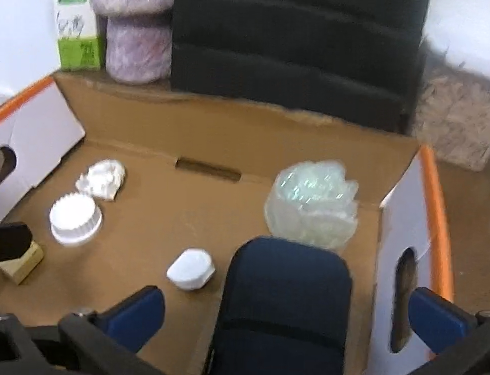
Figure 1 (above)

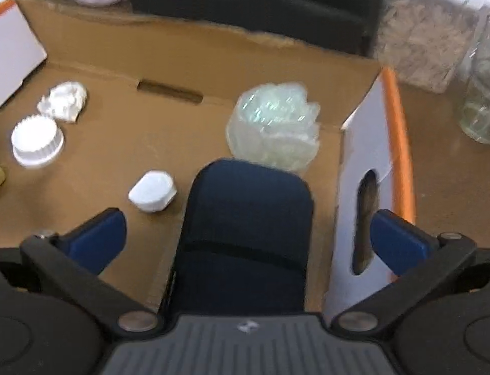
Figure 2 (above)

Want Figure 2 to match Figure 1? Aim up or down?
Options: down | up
up
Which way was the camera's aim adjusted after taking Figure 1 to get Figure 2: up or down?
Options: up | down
down
